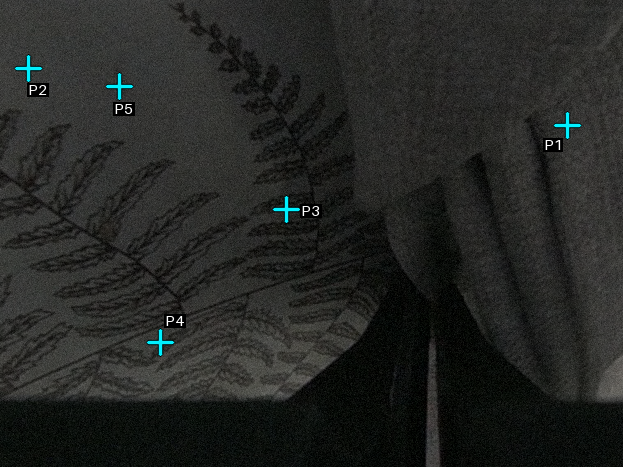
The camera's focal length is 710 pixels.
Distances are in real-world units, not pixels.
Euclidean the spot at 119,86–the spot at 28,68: 1.0 cm
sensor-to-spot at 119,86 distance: 9.0 cm
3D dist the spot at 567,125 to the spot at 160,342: 7.1 cm
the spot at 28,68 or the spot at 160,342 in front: the spot at 28,68
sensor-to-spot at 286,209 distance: 11.8 cm
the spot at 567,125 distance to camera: 10.0 cm
